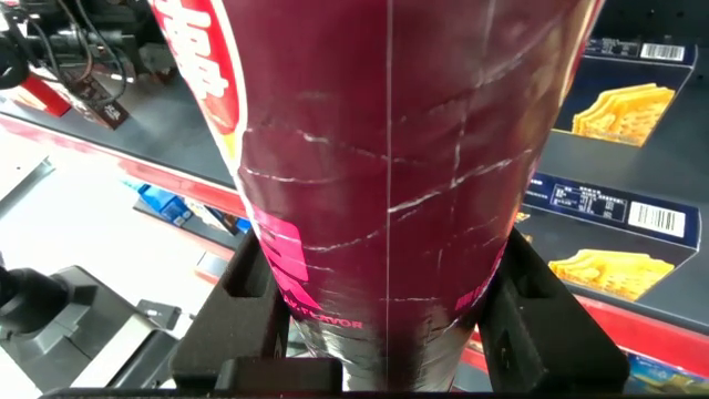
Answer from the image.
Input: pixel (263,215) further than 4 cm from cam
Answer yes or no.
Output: Yes
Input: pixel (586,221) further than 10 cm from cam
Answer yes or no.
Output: Yes
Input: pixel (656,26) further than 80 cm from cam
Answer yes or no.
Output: No
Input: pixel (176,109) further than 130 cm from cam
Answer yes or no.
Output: No
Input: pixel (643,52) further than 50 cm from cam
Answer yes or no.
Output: No
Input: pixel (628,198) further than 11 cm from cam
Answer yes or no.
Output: Yes
